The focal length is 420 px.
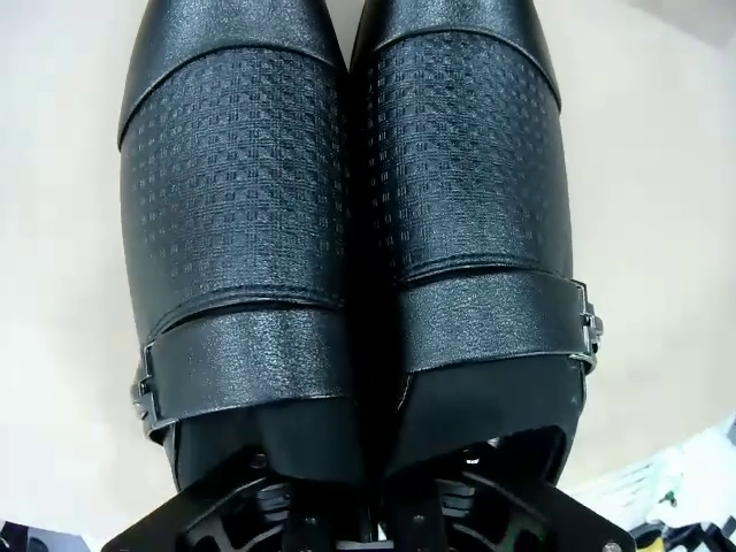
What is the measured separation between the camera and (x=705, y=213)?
212mm

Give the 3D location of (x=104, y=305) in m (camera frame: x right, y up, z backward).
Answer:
(-0.120, -0.010, -0.164)

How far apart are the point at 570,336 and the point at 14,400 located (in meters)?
0.266

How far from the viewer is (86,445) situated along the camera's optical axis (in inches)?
7.18

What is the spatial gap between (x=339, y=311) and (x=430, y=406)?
31mm

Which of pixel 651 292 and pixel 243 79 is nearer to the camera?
pixel 243 79

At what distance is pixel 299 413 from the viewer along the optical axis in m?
0.089

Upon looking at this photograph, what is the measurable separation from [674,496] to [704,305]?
49.0 centimetres

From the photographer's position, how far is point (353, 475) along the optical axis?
0.293 feet

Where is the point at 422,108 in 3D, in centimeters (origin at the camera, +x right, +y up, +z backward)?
(1.5, 4.7, -10.5)

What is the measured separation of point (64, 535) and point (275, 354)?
27.7 centimetres

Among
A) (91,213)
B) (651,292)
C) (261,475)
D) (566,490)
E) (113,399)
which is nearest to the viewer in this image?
(261,475)

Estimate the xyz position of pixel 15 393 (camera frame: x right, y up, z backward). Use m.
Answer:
(-0.195, -0.062, -0.166)

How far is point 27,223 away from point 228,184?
12.8 cm

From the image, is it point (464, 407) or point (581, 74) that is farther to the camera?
point (581, 74)

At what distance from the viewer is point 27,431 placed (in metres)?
0.173

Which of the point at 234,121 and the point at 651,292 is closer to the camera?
the point at 234,121

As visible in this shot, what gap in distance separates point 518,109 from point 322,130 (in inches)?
2.21

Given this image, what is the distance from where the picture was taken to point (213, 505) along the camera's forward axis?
3.14 inches

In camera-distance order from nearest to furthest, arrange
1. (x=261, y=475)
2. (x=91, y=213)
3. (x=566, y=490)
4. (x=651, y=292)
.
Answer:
1. (x=261, y=475)
2. (x=91, y=213)
3. (x=651, y=292)
4. (x=566, y=490)

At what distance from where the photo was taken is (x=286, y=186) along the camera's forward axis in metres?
0.102

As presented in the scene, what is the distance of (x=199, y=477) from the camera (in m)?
0.095

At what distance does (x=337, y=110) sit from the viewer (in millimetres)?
113
